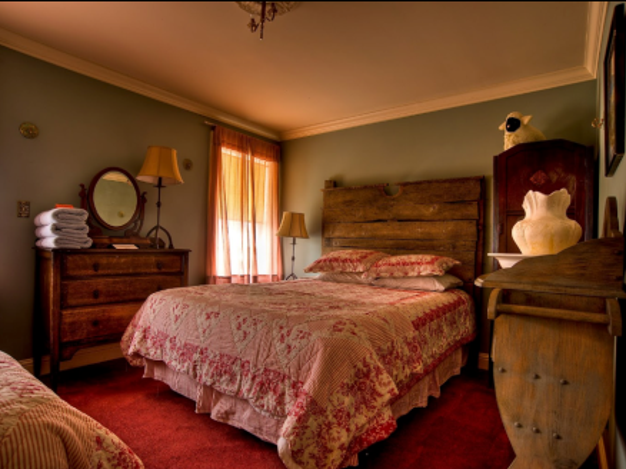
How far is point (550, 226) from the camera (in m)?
1.266
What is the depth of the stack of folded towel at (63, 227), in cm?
237.9
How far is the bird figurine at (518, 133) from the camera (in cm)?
262.9
